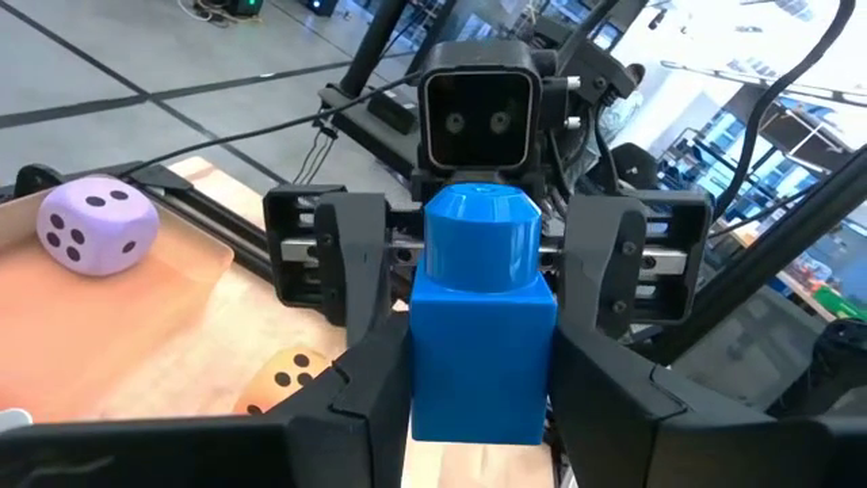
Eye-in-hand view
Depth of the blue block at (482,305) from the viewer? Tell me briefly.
The blue block at (482,305) appears at a camera distance of 92 mm.
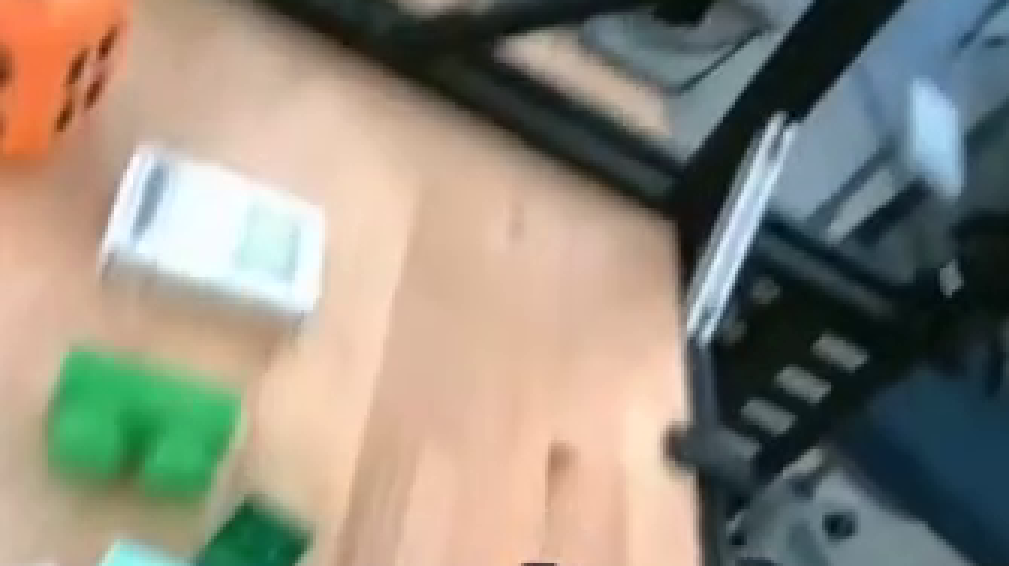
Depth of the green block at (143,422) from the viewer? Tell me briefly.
The green block at (143,422) appears at a camera distance of 351 mm.
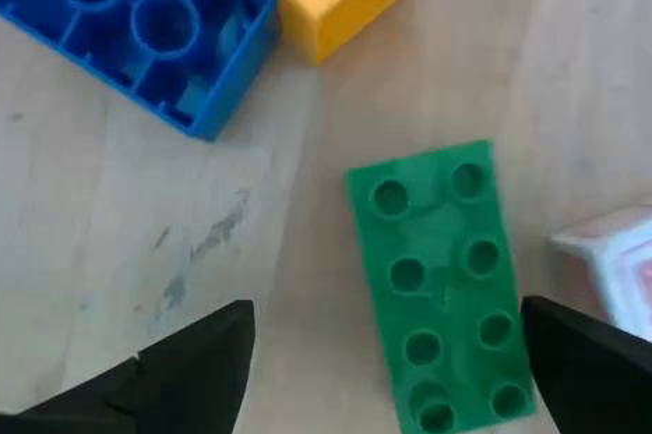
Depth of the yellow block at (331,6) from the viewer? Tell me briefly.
The yellow block at (331,6) appears at a camera distance of 78 mm.
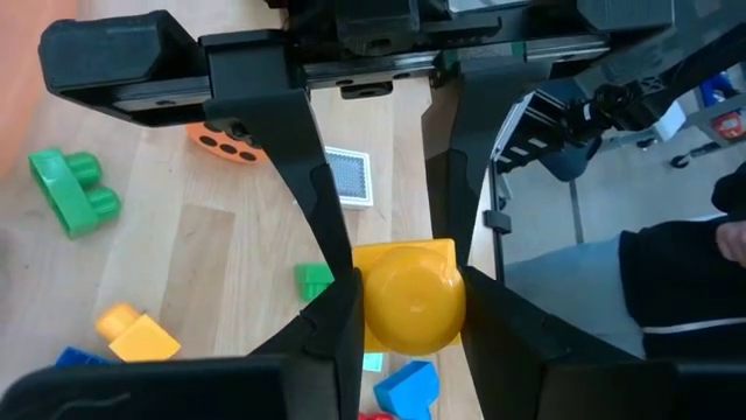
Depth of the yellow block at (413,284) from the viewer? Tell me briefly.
The yellow block at (413,284) appears at a camera distance of 92 mm.
